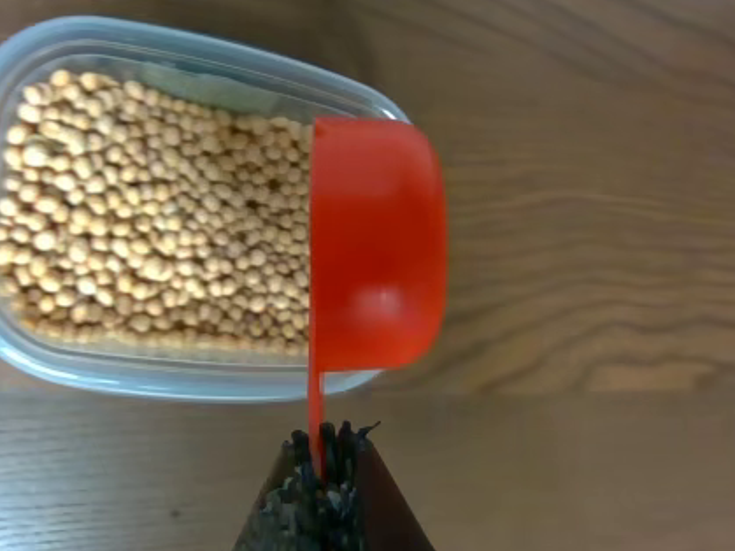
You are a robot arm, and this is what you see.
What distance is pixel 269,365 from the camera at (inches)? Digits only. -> 8.4
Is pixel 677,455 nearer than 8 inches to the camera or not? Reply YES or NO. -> NO
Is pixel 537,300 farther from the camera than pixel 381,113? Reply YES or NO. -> YES
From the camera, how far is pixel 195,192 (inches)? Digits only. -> 8.3
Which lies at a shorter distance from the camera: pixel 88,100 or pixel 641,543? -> pixel 88,100
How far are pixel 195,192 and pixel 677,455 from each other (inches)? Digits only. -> 15.0
